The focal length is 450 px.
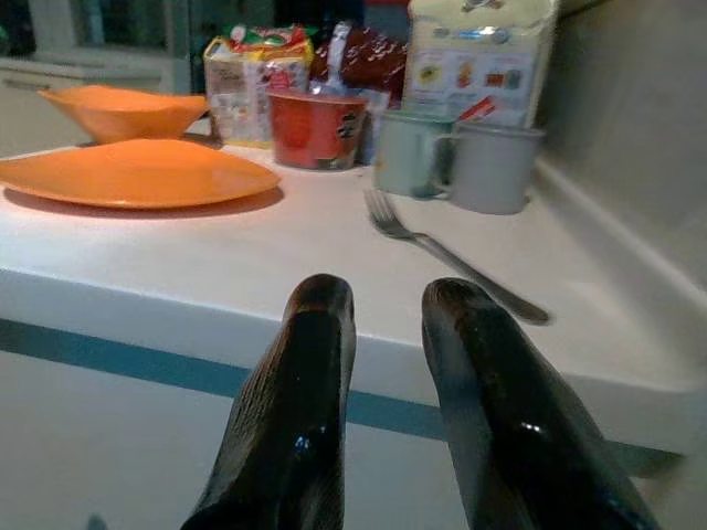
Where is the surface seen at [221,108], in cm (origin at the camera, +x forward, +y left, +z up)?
(63.9, 18.4, 21.5)

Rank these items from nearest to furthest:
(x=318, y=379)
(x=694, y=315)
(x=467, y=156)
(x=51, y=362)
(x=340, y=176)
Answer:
(x=318, y=379), (x=694, y=315), (x=51, y=362), (x=467, y=156), (x=340, y=176)

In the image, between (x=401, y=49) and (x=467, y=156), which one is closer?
(x=467, y=156)

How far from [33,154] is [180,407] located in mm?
339

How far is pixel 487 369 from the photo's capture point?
0.214 feet

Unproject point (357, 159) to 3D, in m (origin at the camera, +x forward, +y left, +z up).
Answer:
(0.601, -0.009, 0.134)

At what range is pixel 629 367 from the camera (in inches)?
8.67

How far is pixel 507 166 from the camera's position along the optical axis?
16.88 inches

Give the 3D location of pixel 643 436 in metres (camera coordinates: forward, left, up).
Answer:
(0.212, -0.140, -0.085)

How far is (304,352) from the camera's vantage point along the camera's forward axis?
7.0 cm

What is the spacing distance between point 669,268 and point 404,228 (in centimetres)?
18.8

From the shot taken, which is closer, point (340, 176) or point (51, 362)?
point (51, 362)

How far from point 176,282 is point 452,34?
15.89 inches

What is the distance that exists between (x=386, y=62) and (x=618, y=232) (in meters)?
0.376

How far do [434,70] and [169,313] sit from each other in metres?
0.409

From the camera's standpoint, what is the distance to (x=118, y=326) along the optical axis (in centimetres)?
24.4

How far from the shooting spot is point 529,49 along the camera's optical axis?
1.531ft

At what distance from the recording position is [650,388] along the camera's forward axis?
0.207 meters

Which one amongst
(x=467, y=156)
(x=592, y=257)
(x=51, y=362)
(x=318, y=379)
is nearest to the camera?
(x=318, y=379)

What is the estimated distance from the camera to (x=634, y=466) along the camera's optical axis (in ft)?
0.749

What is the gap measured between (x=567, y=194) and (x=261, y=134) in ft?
1.372

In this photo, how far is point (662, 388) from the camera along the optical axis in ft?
0.677

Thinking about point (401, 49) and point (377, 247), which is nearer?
point (377, 247)
